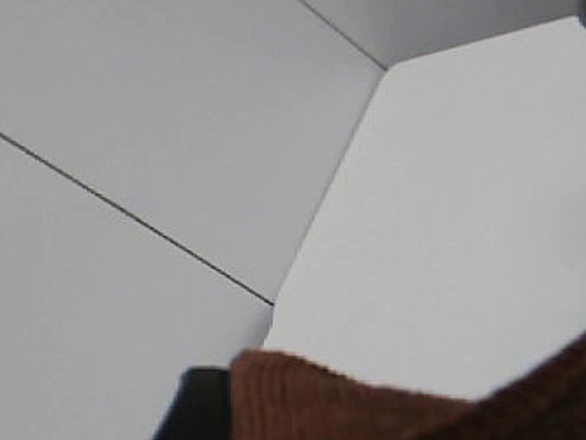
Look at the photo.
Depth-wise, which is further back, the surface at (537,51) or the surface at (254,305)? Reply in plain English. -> Probably the surface at (254,305).
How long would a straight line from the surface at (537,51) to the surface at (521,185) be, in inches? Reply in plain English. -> approx 8.0 in
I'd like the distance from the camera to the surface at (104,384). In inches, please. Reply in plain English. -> The depth is 43.5 in.
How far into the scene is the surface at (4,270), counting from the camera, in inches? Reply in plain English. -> 40.8 in, roughly.
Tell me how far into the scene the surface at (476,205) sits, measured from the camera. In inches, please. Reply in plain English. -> The depth is 39.5 in.
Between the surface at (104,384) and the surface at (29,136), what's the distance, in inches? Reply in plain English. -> Looks like 13.0 in.
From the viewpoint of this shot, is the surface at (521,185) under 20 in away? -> No
